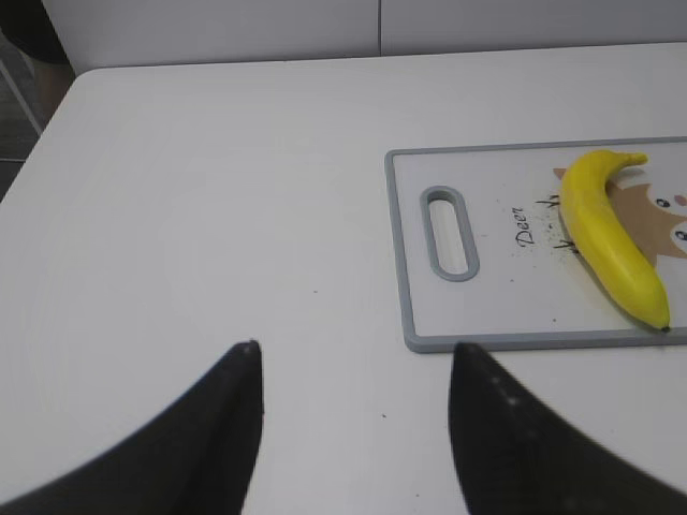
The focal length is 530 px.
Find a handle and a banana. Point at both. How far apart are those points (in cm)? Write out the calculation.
Handle: pixel (433, 193), depth ~ 49.4 cm
Banana: pixel (604, 244), depth ~ 40.9 cm
Offset in the image plane ~ 12.7 cm
Depth offset = 49.4 - 40.9 = 8.5 cm
Total distance = sqrt(offset in the image plane**2 + depth offset**2) = sqrt(12.7**2 + 8.5**2) = 15.3 cm
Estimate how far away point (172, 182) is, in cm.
52.4
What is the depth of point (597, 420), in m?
0.351
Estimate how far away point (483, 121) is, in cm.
57.5
